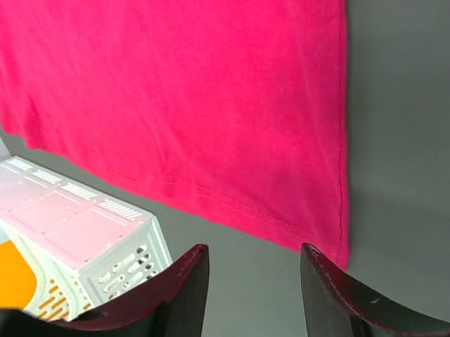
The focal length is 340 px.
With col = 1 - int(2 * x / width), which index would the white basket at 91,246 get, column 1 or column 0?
Column 1.
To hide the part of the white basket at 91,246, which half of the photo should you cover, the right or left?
Left.
